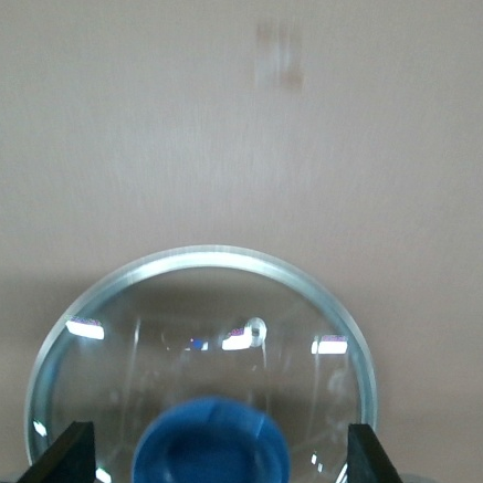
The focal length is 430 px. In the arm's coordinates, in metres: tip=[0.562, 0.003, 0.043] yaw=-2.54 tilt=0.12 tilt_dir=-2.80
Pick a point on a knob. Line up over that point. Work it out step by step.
Knob: pixel (211, 462)
Where the gripper would land: (221, 415)
Offset right in the image ~ -0.004 m
Offset up in the image ~ -0.019 m
Image right, in the arm's axes = (cos(yaw), sin(yaw)) = (cos(-2.54), sin(-2.54)) = (-0.824, -0.566)
Image up, in the arm's axes = (-sin(yaw), cos(yaw)) = (0.566, -0.824)
Move = offset right * image right + offset up * image up = -0.004 * (-0.824, -0.566) + (-0.019) * (0.566, -0.824) = (-0.007, 0.018) m
Target = tip + move = (0.562, 0.003) + (-0.007, 0.018) = (0.555, 0.021) m
Length of the move = sqrt((-0.007)**2 + 0.018**2) = 0.019 m
Lined up already (within 0.02 m)? 0.019 < 0.02, so yes
